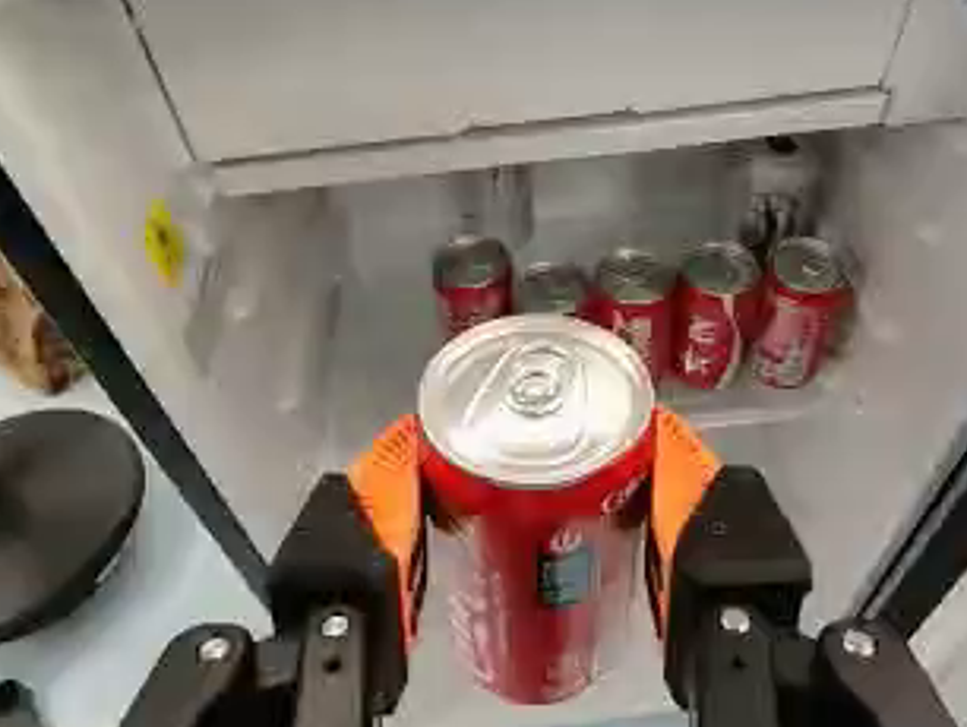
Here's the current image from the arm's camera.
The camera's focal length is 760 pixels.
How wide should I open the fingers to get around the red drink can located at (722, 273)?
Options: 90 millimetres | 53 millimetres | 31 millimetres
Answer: 53 millimetres
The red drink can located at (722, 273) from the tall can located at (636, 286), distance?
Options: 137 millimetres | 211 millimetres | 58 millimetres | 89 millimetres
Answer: 58 millimetres
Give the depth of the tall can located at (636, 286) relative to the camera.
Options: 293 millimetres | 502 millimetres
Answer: 502 millimetres
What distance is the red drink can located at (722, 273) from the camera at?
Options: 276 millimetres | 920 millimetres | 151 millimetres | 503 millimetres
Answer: 503 millimetres
